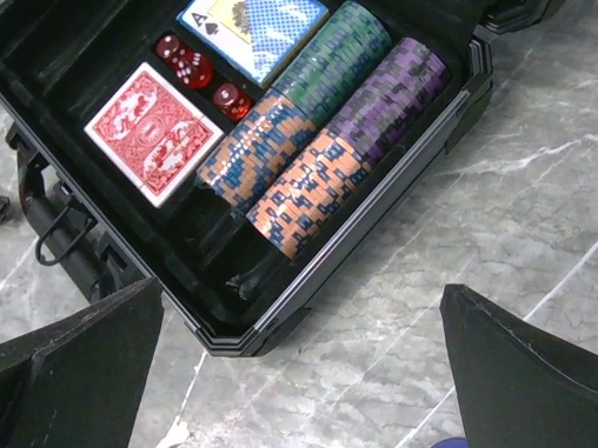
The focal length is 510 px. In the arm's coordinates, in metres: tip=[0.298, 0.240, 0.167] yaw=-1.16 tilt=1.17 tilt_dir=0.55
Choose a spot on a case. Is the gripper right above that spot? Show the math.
Case: at (81, 33)
Going straight down, the gripper lands at: (396, 333)
Offset right in the image ≈ -0.231 m
Offset up in the image ≈ 0.233 m
Image right, in the arm's axes = (cos(yaw), sin(yaw)) = (cos(-1.16), sin(-1.16)) = (0.399, -0.917)
Image up, in the arm's axes = (-sin(yaw), cos(yaw)) = (0.917, 0.399)
Move = offset right × image right + offset up × image up = -0.231 × (0.399, -0.917) + 0.233 × (0.917, 0.399) = (0.121, 0.305) m
Goal = tip + move = (0.298, 0.240) + (0.121, 0.305) = (0.419, 0.545) m
Distance to move = √(0.121² + 0.305²) = 0.328 m
Lined up (within 0.02 m)? 0.328 ≥ 0.02, so no
